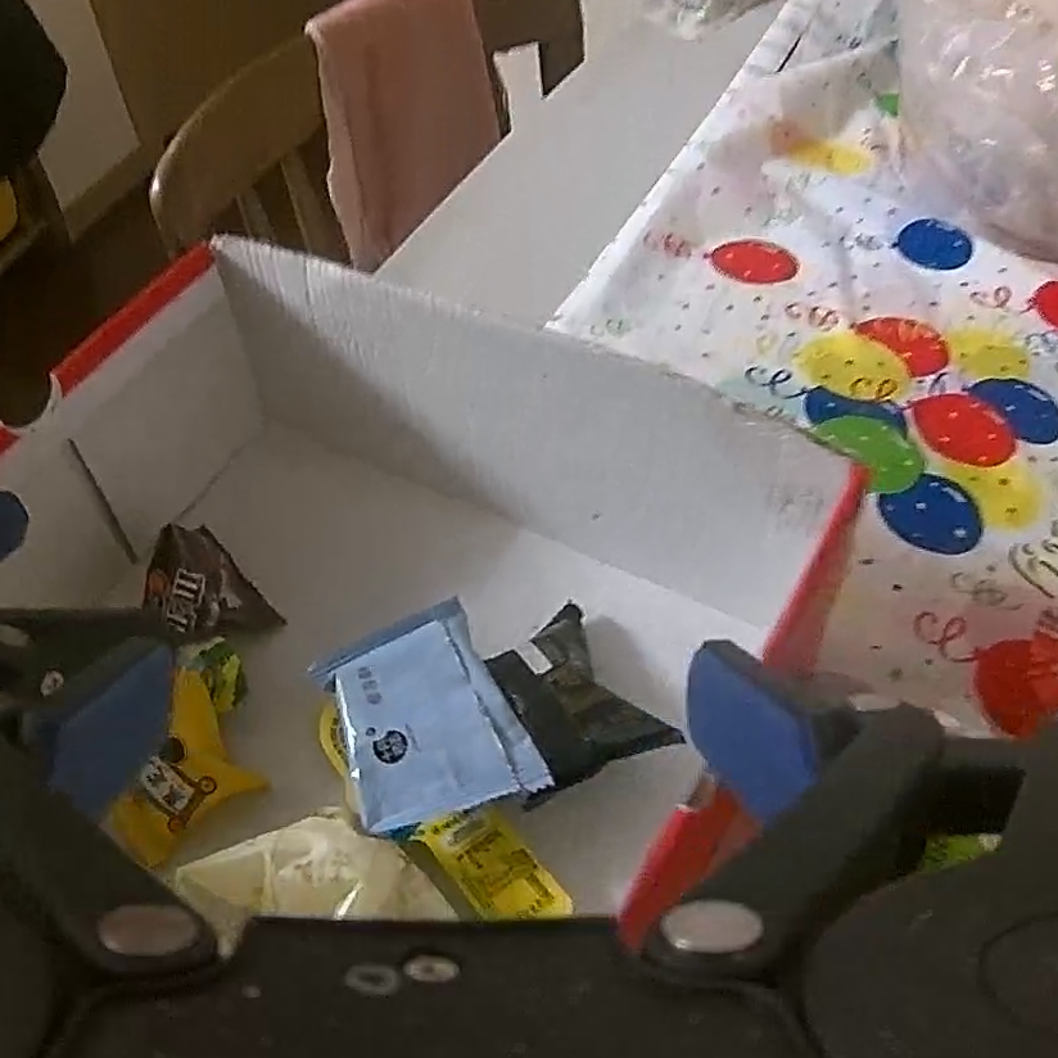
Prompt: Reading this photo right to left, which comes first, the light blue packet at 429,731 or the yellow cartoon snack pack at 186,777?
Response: The light blue packet.

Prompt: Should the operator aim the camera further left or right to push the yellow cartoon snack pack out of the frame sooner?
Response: Right.

